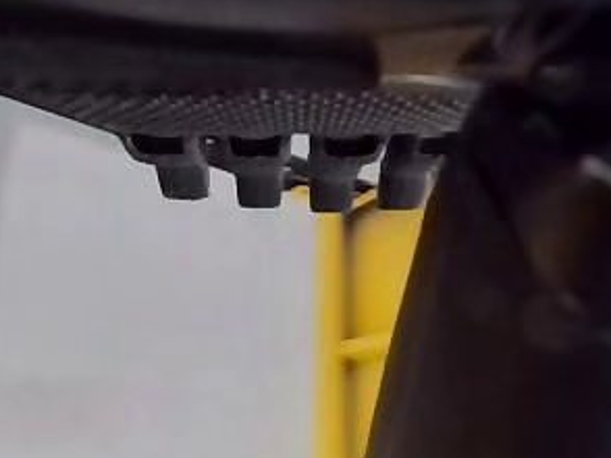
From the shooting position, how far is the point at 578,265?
0.05 meters

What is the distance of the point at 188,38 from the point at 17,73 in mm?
18

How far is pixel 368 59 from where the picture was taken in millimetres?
52

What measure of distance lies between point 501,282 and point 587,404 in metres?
0.01

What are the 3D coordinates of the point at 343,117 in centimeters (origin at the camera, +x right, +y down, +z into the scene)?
(0.4, -1.1, 6.3)

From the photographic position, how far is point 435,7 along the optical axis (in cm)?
4.7

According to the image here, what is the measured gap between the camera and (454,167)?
0.207 ft

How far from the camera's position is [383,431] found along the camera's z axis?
0.07 metres

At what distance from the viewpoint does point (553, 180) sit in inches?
2.14

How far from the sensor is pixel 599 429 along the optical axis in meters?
0.06

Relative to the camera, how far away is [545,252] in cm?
5.6

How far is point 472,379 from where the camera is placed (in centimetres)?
6.2

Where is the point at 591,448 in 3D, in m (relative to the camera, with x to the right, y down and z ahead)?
(0.027, 0.021, 0.058)

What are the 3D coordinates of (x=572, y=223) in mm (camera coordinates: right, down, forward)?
(23, 0, 54)
